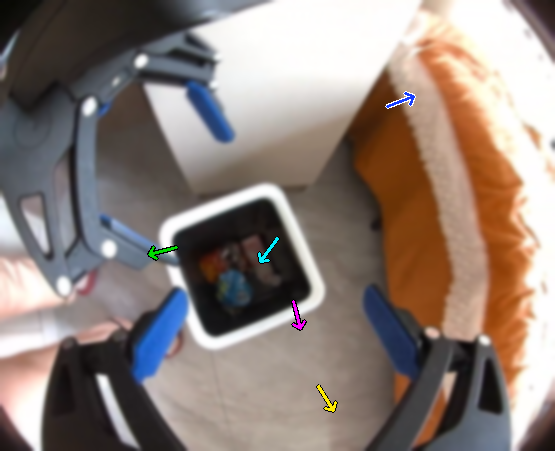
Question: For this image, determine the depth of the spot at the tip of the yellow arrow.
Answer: 48.2 cm

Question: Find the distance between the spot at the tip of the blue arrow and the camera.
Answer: 29.9 cm

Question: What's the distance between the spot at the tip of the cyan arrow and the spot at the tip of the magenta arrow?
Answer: 22.3 cm

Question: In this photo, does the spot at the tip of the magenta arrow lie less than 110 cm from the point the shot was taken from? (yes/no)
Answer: Yes

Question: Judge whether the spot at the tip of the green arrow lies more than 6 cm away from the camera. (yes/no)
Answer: Yes

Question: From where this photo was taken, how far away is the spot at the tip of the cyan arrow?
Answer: 58.2 cm

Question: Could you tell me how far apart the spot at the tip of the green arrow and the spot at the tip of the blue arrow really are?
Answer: 46.4 cm

